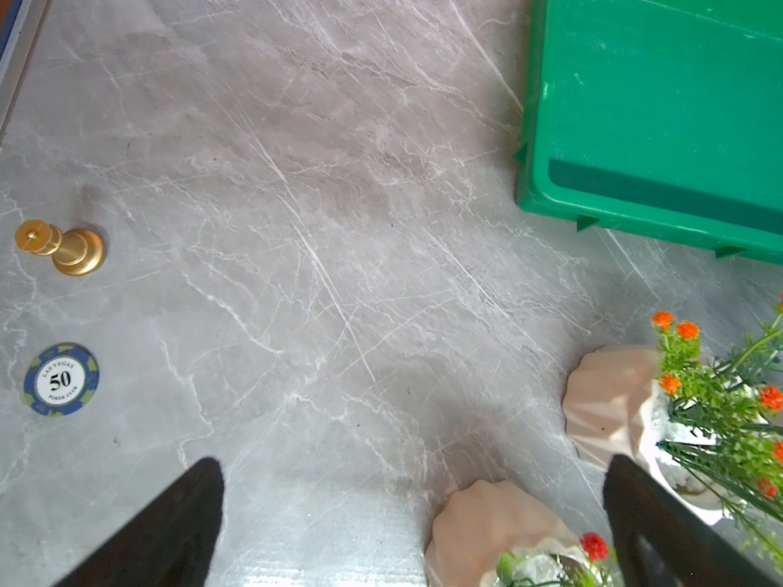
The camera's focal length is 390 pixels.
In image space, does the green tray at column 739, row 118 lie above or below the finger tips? The green tray at column 739, row 118 appears above the finger tips in the shot.
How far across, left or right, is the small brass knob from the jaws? 210 millimetres to the left.
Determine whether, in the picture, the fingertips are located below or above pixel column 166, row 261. The fingertips appear below pixel column 166, row 261 in the picture.
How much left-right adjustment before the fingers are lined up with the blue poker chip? My estimate is 219 millimetres to the left.
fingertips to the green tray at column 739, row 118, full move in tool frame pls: It's 301 millimetres to the right, 29 millimetres up and 319 millimetres forward.
